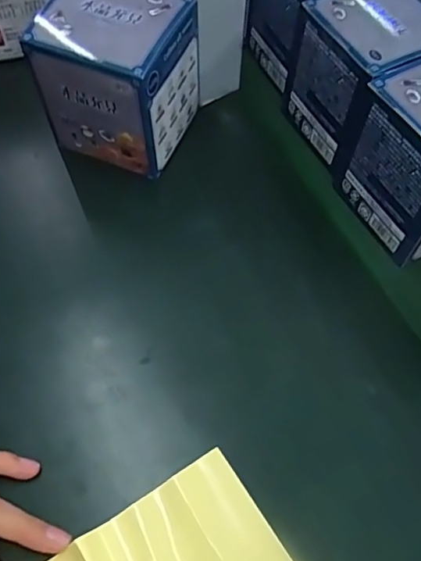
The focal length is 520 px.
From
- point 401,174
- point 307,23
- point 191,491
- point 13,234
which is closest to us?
point 191,491

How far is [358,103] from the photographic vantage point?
12.78 inches

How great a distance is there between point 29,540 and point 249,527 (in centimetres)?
10.6

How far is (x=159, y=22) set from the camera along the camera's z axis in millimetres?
318

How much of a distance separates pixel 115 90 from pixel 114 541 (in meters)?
0.245

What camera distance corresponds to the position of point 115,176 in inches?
15.08

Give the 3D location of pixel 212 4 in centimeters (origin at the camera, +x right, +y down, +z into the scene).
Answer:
(0.1, -18.4, 34.7)

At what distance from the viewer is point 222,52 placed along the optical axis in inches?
15.14

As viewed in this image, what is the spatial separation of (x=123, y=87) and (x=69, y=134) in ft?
0.255

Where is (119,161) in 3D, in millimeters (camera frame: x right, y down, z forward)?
(-64, -84, 371)

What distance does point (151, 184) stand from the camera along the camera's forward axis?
1.242ft

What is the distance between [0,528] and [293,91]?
33.7 centimetres

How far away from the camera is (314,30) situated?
344 millimetres

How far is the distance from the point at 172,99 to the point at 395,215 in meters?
0.164

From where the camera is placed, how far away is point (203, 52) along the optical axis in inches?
14.82

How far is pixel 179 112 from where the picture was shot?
1.212 ft

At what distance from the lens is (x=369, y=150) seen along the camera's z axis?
32.8cm

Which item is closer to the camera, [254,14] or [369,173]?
[369,173]

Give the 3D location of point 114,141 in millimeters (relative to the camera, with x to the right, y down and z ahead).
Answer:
(-65, -94, 356)

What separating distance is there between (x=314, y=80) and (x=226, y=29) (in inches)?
2.85

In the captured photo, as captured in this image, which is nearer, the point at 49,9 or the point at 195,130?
the point at 49,9

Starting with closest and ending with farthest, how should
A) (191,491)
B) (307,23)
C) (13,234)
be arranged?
(191,491)
(307,23)
(13,234)

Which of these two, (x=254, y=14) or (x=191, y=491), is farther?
(x=254, y=14)
